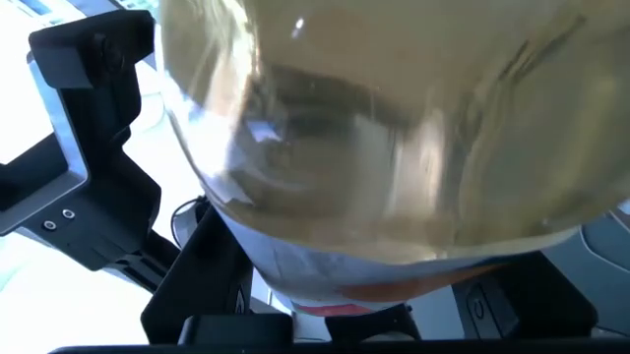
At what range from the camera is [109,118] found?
0.21 meters

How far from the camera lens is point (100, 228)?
0.24 metres

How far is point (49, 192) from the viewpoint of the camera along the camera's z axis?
0.21 m

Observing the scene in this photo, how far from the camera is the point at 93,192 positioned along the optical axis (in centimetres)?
22.4

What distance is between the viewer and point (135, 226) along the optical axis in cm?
25.0

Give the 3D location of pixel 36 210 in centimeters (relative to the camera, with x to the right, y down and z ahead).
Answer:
(-18.8, 2.3, 21.5)

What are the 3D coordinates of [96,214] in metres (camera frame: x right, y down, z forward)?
(-0.158, 0.028, 0.231)

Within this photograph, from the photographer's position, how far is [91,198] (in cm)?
22.4

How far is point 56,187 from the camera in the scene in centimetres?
21.5

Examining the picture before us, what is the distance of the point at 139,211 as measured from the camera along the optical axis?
0.25 m

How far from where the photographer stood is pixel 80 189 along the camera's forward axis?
217mm
